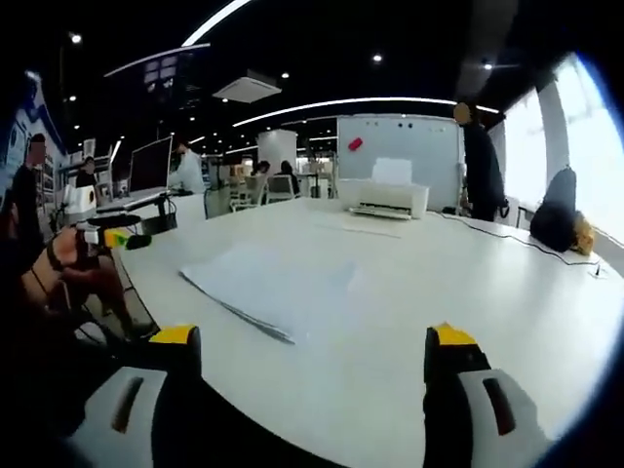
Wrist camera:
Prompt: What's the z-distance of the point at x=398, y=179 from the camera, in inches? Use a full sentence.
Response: The estimated depth of the point at x=398, y=179 from the camera is 39.6 inches.

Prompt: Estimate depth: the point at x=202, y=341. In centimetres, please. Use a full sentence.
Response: From the lens, the point at x=202, y=341 is about 18.9 centimetres away.

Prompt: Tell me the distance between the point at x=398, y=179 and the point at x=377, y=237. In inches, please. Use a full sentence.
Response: The distance of the point at x=398, y=179 from the point at x=377, y=237 is about 24.0 inches.

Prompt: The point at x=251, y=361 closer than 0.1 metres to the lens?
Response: No.

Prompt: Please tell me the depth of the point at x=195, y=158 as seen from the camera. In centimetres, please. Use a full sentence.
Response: The point at x=195, y=158 sits 208.8 centimetres from the camera.

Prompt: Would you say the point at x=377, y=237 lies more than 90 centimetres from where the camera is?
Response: No.

